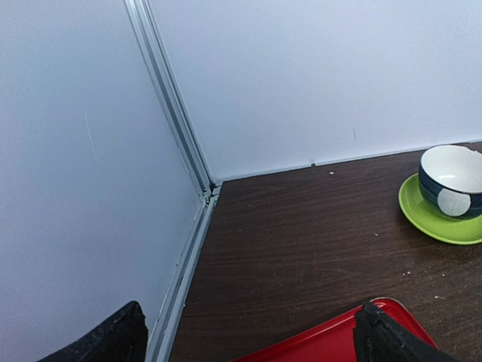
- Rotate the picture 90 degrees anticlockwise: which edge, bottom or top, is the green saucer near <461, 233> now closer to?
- top
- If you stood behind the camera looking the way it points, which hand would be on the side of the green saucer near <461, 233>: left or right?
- right
